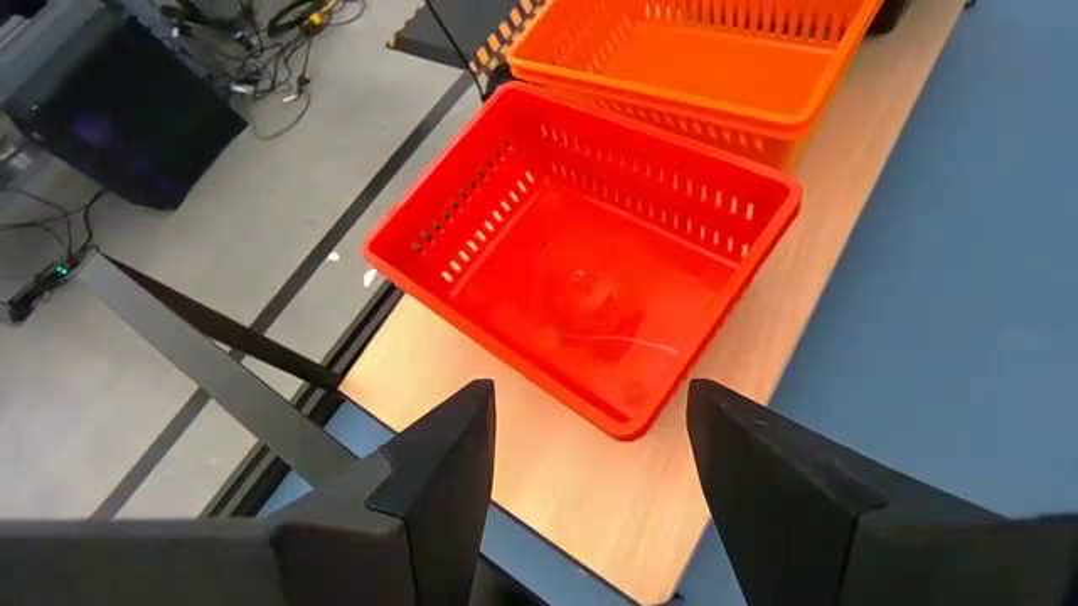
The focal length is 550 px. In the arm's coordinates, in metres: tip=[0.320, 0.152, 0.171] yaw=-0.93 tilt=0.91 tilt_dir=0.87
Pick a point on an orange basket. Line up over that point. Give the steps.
Orange basket: pixel (716, 68)
Going straight down, the gripper lands at: (661, 512)
Gap right in the image ≈ 0.057 m
Gap up in the image ≈ 0.225 m
Image right, in the arm's axes = (cos(yaw), sin(yaw)) = (cos(-0.93), sin(-0.93)) = (0.598, -0.802)
Image up, in the arm's axes = (-sin(yaw), cos(yaw)) = (0.802, 0.598)
Move = gap right * image right + gap up * image up = 0.057 * (0.598, -0.802) + 0.225 * (0.802, 0.598) = (0.215, 0.089) m
New position = tip + move = (0.320, 0.152) + (0.215, 0.089) = (0.535, 0.241) m
Distance to move = sqrt(0.215^2 + 0.089^2) = 0.233 m
Lined up before the move (within 0.02 m)? 0.233 >= 0.02, so no
